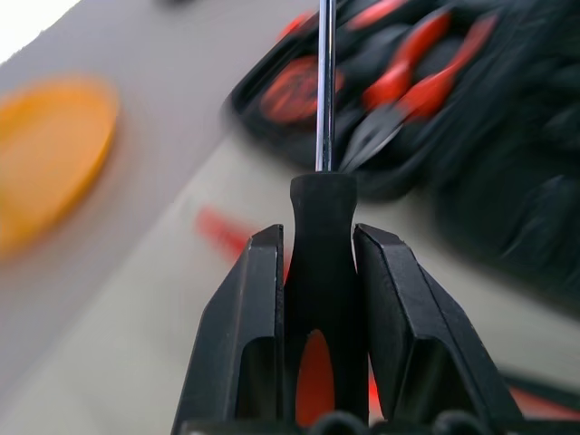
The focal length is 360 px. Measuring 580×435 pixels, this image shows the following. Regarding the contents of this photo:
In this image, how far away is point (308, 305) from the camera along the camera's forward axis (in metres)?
0.082

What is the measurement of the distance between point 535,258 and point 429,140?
0.074 m

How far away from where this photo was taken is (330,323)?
0.080 m

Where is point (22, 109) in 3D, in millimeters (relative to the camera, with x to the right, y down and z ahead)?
(-248, -103, 328)

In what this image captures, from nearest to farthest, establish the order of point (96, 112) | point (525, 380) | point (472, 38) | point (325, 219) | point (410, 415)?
point (410, 415) < point (325, 219) < point (525, 380) < point (472, 38) < point (96, 112)

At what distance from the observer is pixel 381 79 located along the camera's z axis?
21.9 centimetres

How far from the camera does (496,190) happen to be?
0.171 m

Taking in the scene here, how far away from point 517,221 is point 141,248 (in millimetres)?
203

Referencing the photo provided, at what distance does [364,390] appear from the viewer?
0.248 feet

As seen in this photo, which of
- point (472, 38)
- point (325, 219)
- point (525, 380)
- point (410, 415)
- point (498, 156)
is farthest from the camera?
point (472, 38)

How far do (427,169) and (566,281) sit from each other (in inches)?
2.96

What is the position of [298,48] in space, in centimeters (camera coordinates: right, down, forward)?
(0.6, -11.9, 24.9)

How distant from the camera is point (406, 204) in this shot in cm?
19.3

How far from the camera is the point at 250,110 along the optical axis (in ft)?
0.743

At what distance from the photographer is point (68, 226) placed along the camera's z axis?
24.5 cm

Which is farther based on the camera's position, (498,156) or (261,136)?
(261,136)

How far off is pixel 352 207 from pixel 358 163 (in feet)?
0.320

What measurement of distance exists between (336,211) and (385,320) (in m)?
0.034

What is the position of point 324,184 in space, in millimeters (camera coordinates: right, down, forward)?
(9, -10, 98)

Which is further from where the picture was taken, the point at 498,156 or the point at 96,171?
the point at 96,171

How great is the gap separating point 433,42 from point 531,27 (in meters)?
0.055

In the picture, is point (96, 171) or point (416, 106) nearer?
point (416, 106)

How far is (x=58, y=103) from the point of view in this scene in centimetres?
32.0
